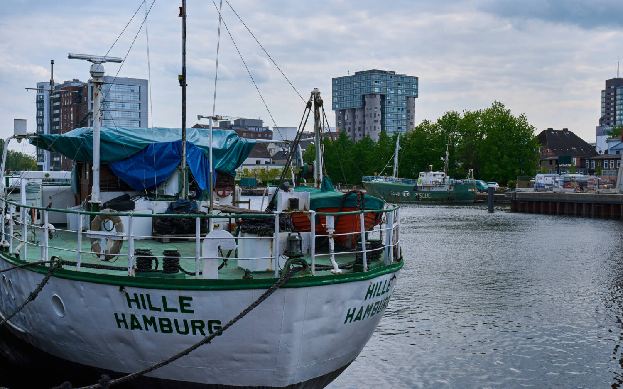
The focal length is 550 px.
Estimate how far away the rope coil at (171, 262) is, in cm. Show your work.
Edges: (171, 249), (171, 273)
Actual size: about 36.7 cm
Size in pixels = 273 - 249 = 24 px
Distance = focal length * actual size / size in pixels = 550 * 36.7 / 24 = 841.0 cm
